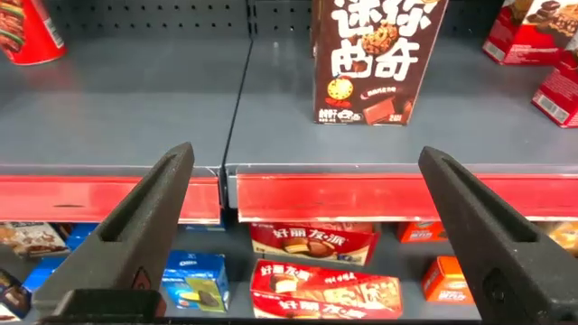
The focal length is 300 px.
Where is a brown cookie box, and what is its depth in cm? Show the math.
Pixel: (375, 59)
Edge pixels: (315, 62), (427, 62)
Size in pixels = 427 − 315 = 112 px
Real size ≈ 9.2 cm
Distance from the camera = focal length × real size ÷ size in pixels = 300 × 9.2 ÷ 112 = 24.6 cm
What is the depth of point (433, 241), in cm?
65.6
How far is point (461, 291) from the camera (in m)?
0.531
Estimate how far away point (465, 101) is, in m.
0.316
